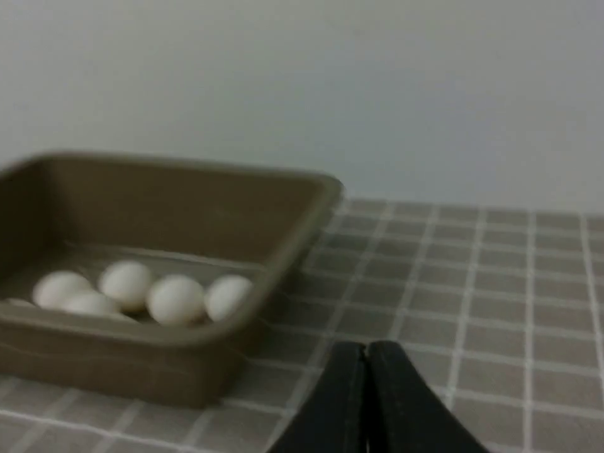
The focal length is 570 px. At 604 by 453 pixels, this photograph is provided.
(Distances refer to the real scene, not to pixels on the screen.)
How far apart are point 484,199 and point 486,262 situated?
0.351 feet

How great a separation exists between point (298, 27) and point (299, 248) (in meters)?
0.262

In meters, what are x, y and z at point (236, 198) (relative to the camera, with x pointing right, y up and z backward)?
(-0.056, 0.024, -0.501)

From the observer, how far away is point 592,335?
15.50 inches

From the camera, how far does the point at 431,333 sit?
0.412 m

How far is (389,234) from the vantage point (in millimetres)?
543

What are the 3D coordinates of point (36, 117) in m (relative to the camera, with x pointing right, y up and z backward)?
(-0.311, 0.128, -0.705)

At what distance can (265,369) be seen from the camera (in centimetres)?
39.6

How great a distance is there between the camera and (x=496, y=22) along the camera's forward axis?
19.08 inches

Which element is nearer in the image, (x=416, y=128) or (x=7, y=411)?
(x=7, y=411)

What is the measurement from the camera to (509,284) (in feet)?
1.493

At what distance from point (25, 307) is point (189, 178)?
19.5 centimetres

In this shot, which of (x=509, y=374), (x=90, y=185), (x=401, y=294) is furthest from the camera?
(x=90, y=185)

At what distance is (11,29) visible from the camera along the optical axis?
65.5 cm

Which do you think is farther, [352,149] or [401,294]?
[352,149]

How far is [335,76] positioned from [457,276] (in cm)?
22.8

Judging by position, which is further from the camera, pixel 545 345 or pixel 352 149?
pixel 352 149

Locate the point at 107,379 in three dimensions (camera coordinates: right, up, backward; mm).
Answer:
(-123, -97, -374)

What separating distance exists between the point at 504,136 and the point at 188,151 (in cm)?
34.5

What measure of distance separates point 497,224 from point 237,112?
0.958ft

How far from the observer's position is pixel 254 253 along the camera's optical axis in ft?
1.698

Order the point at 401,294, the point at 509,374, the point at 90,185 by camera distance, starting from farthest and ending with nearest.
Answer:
the point at 90,185, the point at 401,294, the point at 509,374

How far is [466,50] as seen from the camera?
0.504m
